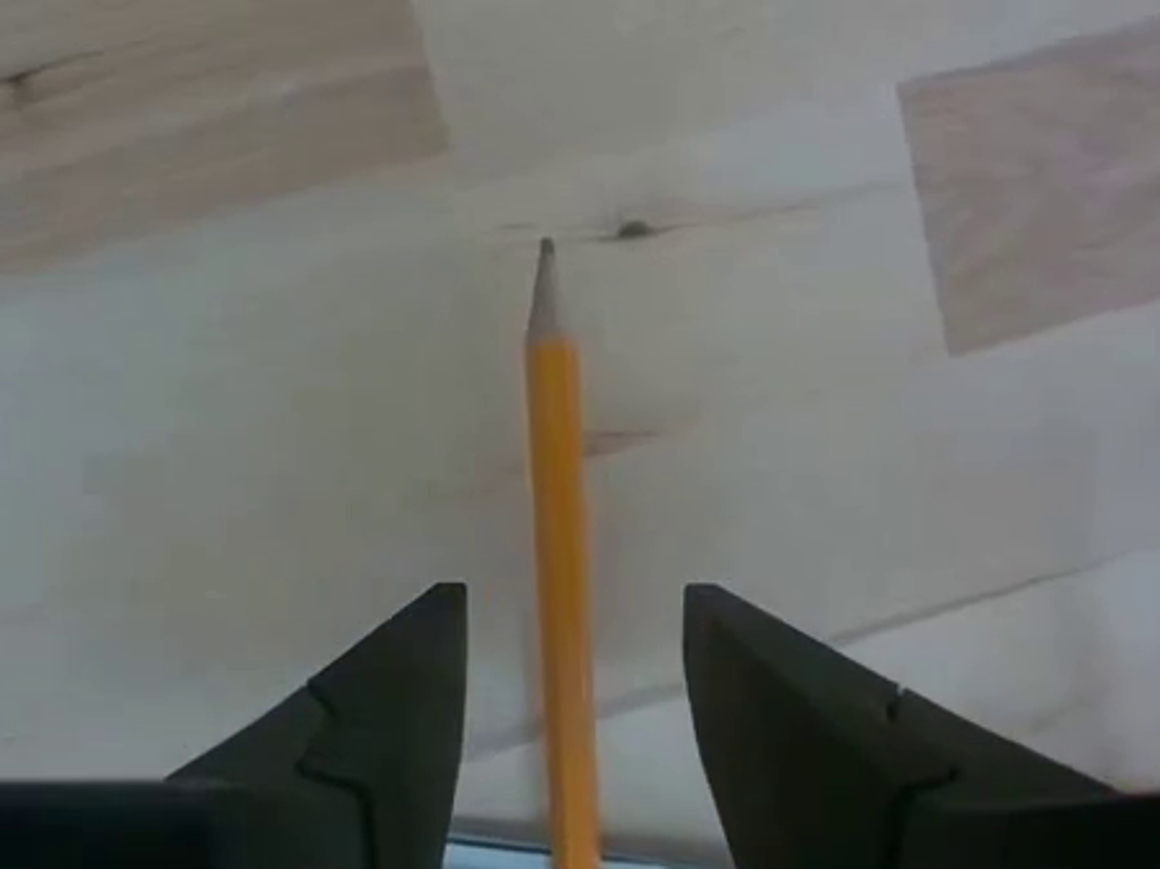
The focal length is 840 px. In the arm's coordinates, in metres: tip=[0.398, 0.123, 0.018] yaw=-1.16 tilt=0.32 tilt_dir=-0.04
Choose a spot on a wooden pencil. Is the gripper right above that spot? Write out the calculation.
Wooden pencil: pixel (560, 568)
Where the gripper would land: (539, 569)
Offset right in the picture: about 0.003 m
Offset up in the picture: about 0.000 m
Picture right, in the arm's axes = (cos(yaw), sin(yaw)) = (cos(-1.16), sin(-1.16)) = (0.399, -0.917)
Picture up, in the arm's axes = (-sin(yaw), cos(yaw)) = (0.917, 0.399)
Move = offset right * picture right + offset up * picture up = 0.003 * (0.399, -0.917) + 0.000 * (0.917, 0.399) = (0.001, -0.003) m
Goal = tip + move = (0.398, 0.123) + (0.001, -0.003) = (0.399, 0.120) m
Distance to move = sqrt(0.001^2 + (-0.003)^2) = 0.003 m
Lined up (within 0.02 m)? 0.003 < 0.02, so yes
